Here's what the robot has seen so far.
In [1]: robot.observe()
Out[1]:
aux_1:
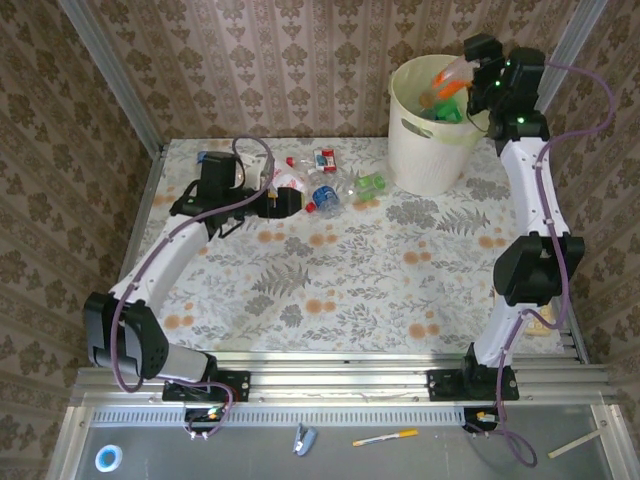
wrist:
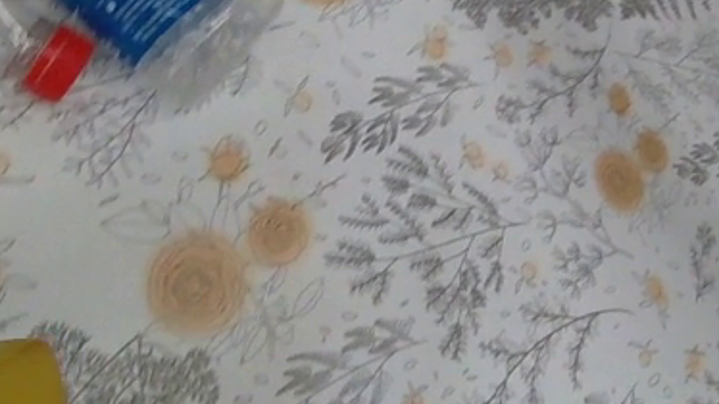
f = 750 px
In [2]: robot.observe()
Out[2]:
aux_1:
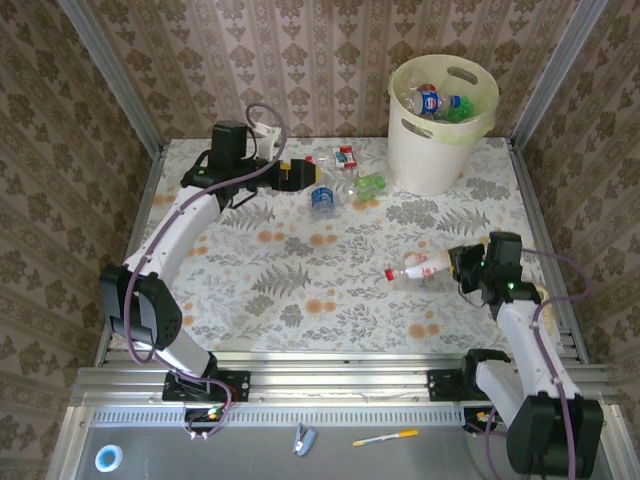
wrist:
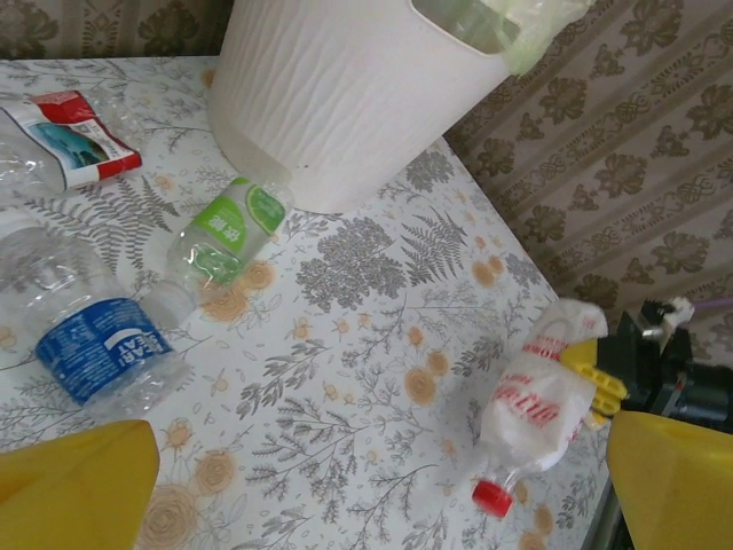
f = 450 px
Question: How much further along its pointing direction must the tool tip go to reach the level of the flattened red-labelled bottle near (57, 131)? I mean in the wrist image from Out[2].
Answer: Approximately 282mm

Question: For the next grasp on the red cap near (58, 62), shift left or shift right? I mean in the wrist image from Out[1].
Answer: Left

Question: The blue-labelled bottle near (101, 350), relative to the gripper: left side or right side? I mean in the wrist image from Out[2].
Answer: Left

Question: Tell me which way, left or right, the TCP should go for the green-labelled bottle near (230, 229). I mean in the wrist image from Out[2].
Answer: Left

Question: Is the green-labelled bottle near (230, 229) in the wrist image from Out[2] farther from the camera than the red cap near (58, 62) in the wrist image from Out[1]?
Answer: Yep

